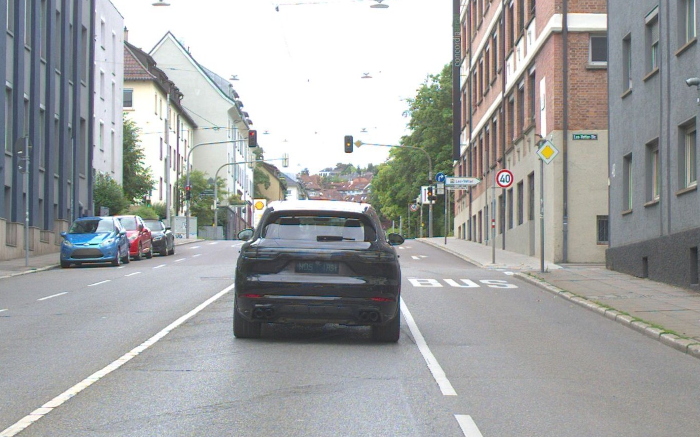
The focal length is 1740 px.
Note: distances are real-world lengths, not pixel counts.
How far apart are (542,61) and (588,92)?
858 centimetres

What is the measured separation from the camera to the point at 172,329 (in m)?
22.0

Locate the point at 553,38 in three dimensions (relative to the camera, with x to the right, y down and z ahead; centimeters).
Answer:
(679, -597, 5816)

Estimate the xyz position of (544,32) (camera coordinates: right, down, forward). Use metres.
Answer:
(6.70, -6.34, 59.90)

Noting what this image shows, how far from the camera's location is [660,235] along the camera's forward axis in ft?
120

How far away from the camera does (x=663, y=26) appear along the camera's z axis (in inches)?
1445

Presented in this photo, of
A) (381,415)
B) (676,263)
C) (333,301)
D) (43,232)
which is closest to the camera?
(381,415)

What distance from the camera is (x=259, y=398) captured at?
47.0ft

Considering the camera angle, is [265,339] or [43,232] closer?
[265,339]

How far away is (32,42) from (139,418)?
44696 millimetres

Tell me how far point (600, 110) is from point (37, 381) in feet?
128

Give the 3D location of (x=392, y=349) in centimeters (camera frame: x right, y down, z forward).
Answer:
(48, 149, 2003)

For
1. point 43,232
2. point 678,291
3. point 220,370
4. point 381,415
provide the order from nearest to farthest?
point 381,415 < point 220,370 < point 678,291 < point 43,232

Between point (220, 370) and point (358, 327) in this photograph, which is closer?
point (220, 370)

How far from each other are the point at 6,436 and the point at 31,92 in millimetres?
45293

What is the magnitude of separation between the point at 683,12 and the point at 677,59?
1.06 m

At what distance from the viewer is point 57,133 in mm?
61749

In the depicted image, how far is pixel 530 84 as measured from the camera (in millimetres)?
65713

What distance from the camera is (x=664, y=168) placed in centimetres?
3656

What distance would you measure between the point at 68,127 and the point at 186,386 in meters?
48.2

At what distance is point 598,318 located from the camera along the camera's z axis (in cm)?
2672

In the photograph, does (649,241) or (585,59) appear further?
(585,59)

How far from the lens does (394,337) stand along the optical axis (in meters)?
20.1
